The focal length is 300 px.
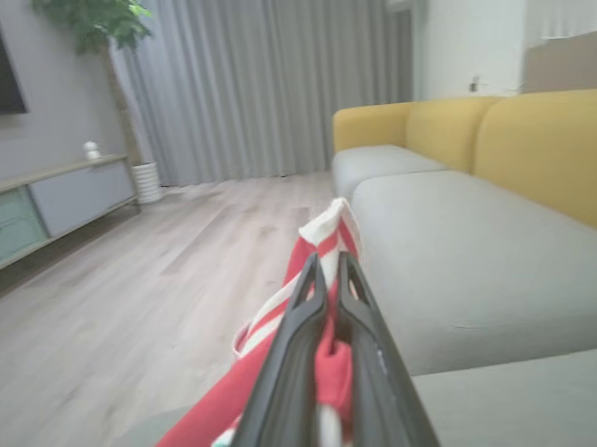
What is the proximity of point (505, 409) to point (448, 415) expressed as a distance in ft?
0.199

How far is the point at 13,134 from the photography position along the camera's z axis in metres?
2.049

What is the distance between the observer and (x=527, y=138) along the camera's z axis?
3.321ft

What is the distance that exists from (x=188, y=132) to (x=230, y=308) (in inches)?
113.73

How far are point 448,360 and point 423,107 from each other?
2081 millimetres

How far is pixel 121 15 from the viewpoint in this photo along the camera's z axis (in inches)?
100.30

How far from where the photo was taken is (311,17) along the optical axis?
3121mm

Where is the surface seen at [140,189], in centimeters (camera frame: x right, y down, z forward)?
(-142.4, -31.0, 292.1)

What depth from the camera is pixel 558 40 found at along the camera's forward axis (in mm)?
1179

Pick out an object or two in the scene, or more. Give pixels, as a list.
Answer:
- red garment (326, 238)

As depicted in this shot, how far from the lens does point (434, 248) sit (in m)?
0.686

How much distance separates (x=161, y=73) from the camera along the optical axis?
3384 mm

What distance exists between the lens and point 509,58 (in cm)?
152.5

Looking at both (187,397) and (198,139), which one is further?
(198,139)

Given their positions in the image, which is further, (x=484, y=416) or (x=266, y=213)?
(x=266, y=213)

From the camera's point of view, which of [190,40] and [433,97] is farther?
[190,40]

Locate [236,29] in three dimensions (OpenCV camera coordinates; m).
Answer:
(-0.621, -1.972, 3.209)

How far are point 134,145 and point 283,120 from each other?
58.77 inches
